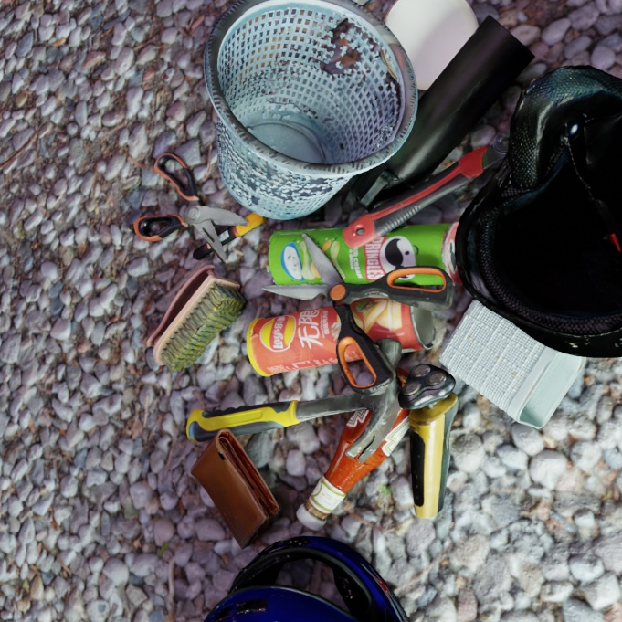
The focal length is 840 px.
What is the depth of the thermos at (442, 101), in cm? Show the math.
Edges: (512, 34), (364, 206)
Physical span across the view ≈ 25.1 cm
Span in the image = √((512 − 364)² + (206 − 34)²) = 227 px
Distance = focal length × physical span ÷ span in the image = 840 × 25.1 ÷ 227 = 92.9 cm
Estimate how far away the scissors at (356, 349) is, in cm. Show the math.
Edges: (263, 288), (380, 385)
Physical span across the view ≈ 16.3 cm
Span in the image = √((380 − 263)² + (385 − 288)²) = 152 px
Distance = focal length × physical span ÷ span in the image = 840 × 16.3 ÷ 152 = 90.1 cm
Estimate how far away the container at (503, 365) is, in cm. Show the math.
Edges: (453, 334), (564, 397)
Physical span across the view ≈ 13.1 cm
Span in the image = √((564 − 453)² + (397 − 334)²) = 128 px
Distance = focal length × physical span ÷ span in the image = 840 × 13.1 ÷ 128 = 86.0 cm
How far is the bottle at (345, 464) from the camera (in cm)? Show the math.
Edges: (400, 407), (307, 528)
Physical span across the view ≈ 17.0 cm
Span in the image = √((400 − 307)² + (528 − 407)²) = 153 px
Distance = focal length × physical span ÷ span in the image = 840 × 17.0 ÷ 153 = 93.3 cm
